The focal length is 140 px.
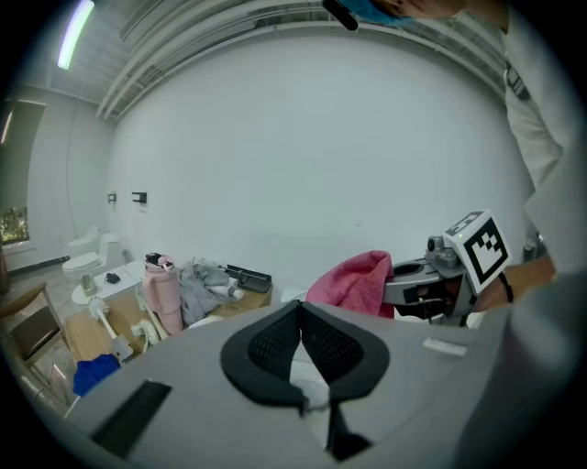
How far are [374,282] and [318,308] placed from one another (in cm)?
9.5

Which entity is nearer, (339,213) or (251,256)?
(339,213)

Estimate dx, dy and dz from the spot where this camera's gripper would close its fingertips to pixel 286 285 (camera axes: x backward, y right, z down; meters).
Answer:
(-0.631, -0.054, 0.239)

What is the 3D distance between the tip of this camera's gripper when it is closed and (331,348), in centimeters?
4.9

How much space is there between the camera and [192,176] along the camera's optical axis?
0.780 meters

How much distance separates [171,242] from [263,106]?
1183mm

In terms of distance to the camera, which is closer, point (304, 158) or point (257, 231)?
point (304, 158)

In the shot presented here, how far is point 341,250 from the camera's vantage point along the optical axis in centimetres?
66.6

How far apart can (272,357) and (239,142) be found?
921mm

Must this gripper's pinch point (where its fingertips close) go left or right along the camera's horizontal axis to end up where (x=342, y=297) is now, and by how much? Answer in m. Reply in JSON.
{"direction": "right", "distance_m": 0.052}

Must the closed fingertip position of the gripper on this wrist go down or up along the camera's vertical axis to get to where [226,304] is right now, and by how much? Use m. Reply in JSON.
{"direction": "down", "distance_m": 0.271}

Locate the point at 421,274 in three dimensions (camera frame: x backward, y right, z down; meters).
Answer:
(-0.131, 0.155, 0.051)

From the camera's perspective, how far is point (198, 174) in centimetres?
76.8

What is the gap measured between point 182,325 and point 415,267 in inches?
26.54

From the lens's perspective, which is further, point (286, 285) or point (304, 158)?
point (286, 285)

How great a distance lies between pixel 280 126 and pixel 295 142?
5.44 inches

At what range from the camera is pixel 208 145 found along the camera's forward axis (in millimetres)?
731

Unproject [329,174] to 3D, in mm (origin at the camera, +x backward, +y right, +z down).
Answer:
(-631, 169, -285)

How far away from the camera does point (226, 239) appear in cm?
77.7

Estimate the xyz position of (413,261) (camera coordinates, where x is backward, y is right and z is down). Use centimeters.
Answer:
(-17.4, 18.3, 4.4)

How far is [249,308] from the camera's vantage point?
0.549 metres

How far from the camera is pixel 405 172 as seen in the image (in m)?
0.561

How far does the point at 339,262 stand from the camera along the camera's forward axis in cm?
67.5

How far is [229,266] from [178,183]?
73.6 centimetres

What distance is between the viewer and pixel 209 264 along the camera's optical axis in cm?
73.1
